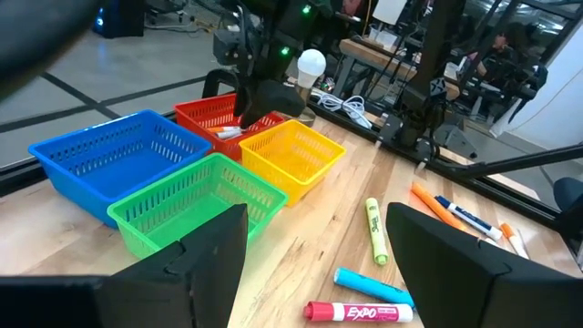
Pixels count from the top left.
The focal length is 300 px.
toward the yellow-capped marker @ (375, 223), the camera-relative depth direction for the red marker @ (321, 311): farther
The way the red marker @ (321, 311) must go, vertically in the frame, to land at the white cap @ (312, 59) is up.
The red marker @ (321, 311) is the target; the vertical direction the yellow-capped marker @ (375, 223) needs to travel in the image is down.
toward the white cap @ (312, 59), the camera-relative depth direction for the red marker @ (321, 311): farther
